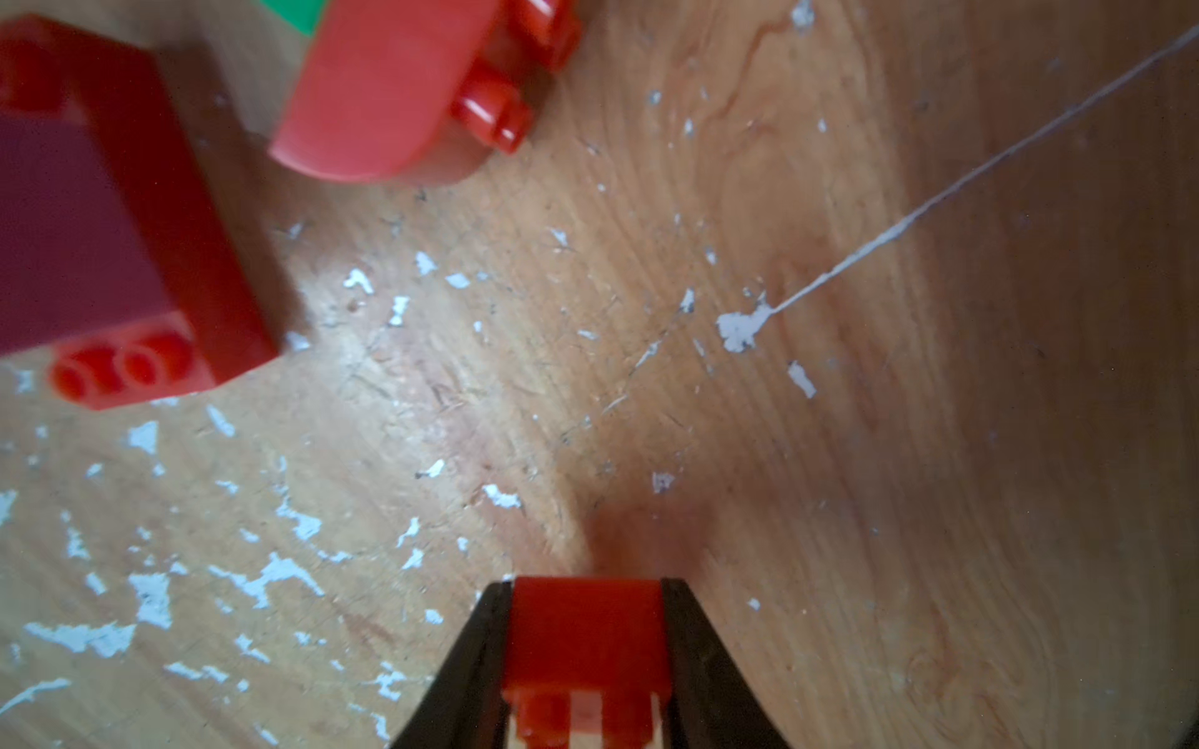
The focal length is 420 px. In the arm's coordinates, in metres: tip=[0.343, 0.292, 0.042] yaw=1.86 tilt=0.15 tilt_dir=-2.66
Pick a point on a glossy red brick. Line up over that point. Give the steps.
Glossy red brick: at (587, 635)
Spot straight below the gripper: (589, 604)
Gap right in the picture ≈ 0.001 m
Gap up in the picture ≈ 0.009 m (measured in the arm's xy plane; from this camera angle, the point appears below the landing spot)
Picture right, in the arm's axes = (cos(yaw), sin(yaw)) = (cos(1.86), sin(1.86)) = (-0.285, 0.958)
Picture up, in the arm's axes = (-sin(yaw), cos(yaw)) = (-0.958, -0.285)
Move = gap right × picture right + gap up × picture up = 0.001 × (-0.285, 0.958) + 0.009 × (-0.958, -0.285) = (-0.009, -0.002) m
Target = tip + move = (0.343, 0.292) + (-0.009, -0.002) = (0.334, 0.290) m
Distance to move = √((-0.009)² + (-0.002)²) = 0.009 m
Lined up to begin with (within 0.02 m)? 0.009 < 0.02, so yes
